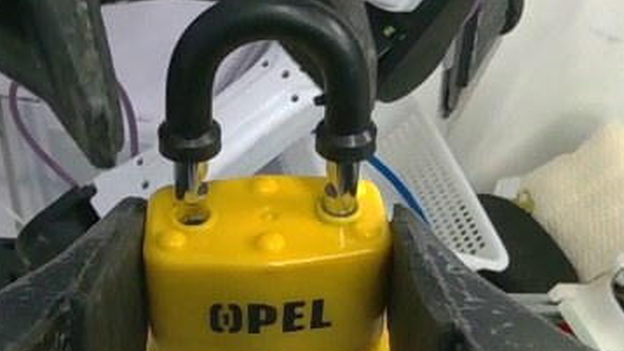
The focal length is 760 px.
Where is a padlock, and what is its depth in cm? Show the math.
Pixel: (265, 245)
Edge pixels: (150, 199), (380, 199)
Span in pixels = 380 - 150 = 230 px
Physical span ~ 4.1 cm
Distance from the camera = focal length * physical span / span in pixels = 760 * 4.1 / 230 = 13.5 cm
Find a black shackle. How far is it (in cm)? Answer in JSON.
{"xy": [257, 18], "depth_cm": 11.4}
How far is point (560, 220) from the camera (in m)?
1.661
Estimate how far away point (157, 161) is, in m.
0.521
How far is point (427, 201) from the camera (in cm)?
100.7
